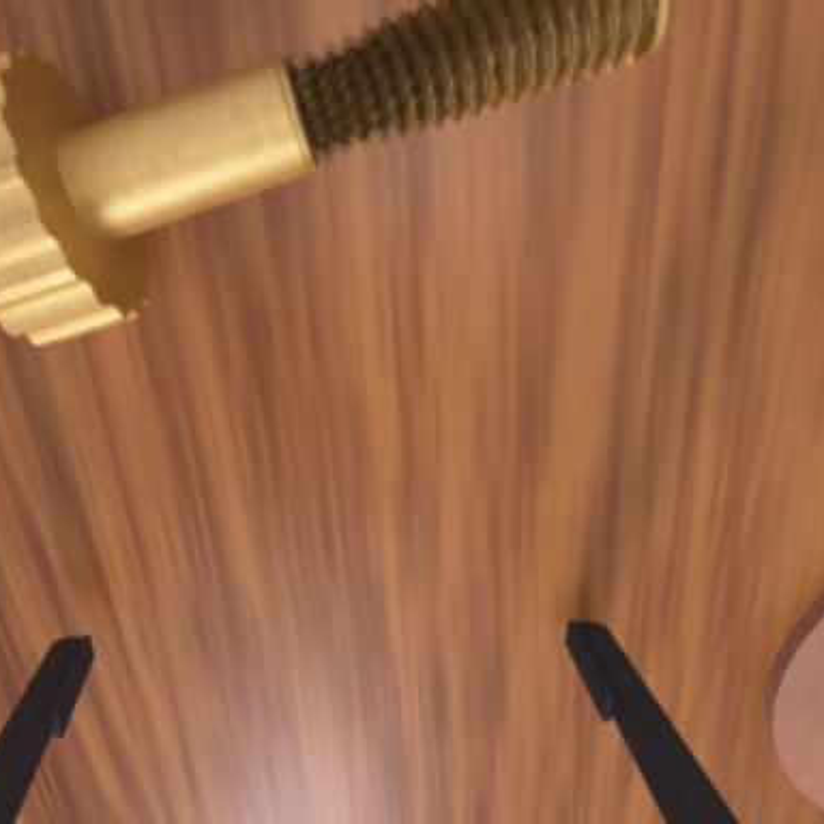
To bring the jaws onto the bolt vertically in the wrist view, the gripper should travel 4.0 inches up.
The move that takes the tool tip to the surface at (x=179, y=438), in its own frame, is 1.2 inches to the left, 1.8 inches up and 0.2 inches forward.
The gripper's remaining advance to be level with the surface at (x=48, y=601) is 0.3 inches.
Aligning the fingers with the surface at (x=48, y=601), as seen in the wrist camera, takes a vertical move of 0.2 inches up.
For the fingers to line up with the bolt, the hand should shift 0.7 inches to the left.
